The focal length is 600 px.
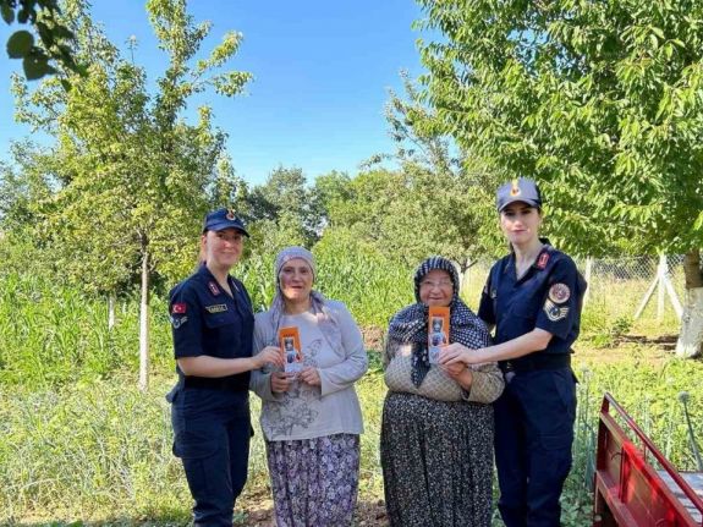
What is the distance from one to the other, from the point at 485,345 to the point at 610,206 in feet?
15.5

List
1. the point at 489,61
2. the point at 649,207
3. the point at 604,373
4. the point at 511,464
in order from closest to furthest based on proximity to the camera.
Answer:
1. the point at 511,464
2. the point at 604,373
3. the point at 649,207
4. the point at 489,61

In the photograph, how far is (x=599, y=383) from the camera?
15.2 ft

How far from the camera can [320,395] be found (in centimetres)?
264

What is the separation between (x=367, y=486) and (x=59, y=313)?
648 centimetres

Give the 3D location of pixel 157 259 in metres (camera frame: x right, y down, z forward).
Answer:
(-2.11, -0.04, 6.59)

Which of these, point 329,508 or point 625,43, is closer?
point 329,508

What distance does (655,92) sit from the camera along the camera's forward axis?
5.88m

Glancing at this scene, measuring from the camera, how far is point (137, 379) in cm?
751

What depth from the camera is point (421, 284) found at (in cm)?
267

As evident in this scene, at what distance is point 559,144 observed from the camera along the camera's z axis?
6.49 m

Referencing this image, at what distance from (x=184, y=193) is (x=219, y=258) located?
3.92 m

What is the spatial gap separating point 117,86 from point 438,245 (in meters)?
9.51

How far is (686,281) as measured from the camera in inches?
332

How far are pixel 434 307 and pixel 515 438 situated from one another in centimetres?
71

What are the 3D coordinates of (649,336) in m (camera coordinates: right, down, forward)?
(5.21, 1.28, 10.31)

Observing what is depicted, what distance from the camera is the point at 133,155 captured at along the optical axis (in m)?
6.11

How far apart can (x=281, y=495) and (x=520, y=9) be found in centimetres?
632

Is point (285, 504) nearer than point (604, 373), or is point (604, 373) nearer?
point (285, 504)

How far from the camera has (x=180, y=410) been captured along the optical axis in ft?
8.28

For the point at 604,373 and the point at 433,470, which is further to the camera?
the point at 604,373

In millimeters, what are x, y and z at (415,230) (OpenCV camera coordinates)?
(1601, -828, 15017)

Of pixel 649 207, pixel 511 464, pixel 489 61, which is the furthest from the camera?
pixel 489 61
